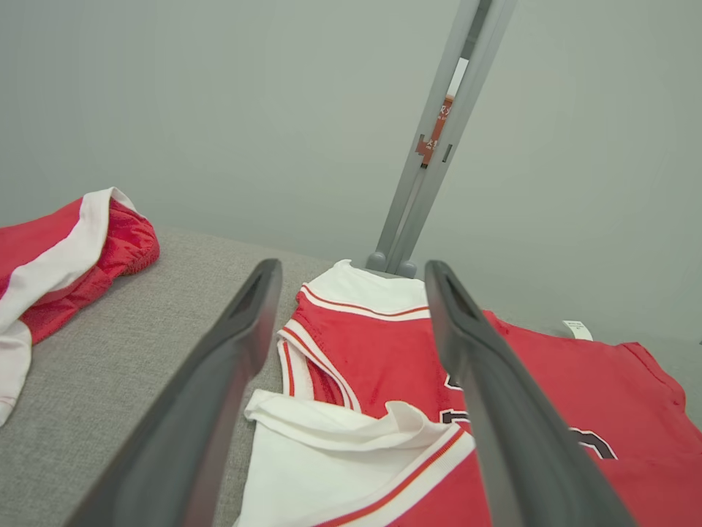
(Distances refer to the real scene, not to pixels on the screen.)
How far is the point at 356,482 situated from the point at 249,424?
7.7 centimetres

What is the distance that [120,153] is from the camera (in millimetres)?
653

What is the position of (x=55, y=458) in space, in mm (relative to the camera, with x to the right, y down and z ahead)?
(-162, 107, 188)

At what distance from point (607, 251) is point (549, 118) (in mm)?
357

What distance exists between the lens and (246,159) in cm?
67.7

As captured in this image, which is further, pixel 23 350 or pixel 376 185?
pixel 376 185

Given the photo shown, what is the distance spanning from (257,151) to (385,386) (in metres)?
0.533

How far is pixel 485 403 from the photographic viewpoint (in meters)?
0.070

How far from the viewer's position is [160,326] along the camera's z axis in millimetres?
283

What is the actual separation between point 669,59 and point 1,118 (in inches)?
47.89

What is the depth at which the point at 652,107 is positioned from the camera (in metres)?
0.657

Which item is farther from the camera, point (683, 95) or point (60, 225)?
point (683, 95)

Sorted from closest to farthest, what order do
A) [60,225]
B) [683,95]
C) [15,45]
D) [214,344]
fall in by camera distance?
[214,344] → [60,225] → [15,45] → [683,95]

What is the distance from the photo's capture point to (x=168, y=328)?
28.3 cm

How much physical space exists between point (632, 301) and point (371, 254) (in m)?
0.668

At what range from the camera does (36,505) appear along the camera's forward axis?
169mm

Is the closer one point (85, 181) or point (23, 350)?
point (23, 350)

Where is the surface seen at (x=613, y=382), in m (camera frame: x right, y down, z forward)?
(0.279, 0.127, 0.383)

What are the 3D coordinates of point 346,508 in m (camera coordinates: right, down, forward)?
(-0.003, 0.133, 0.196)

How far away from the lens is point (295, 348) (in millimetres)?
292

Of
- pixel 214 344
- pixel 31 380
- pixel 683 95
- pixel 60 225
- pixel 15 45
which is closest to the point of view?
pixel 214 344

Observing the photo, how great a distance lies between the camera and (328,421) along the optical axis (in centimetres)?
23.3

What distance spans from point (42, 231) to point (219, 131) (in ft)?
1.370
